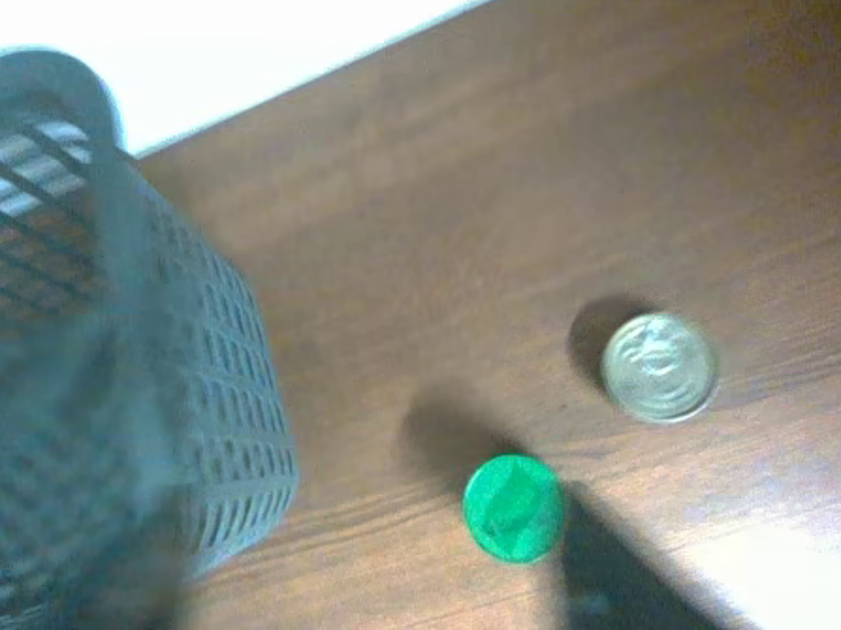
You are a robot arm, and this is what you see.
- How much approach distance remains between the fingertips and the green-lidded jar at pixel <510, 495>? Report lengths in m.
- about 0.226m
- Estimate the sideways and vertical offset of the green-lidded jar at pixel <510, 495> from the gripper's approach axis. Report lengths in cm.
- right by 8.2cm, then down by 20.8cm
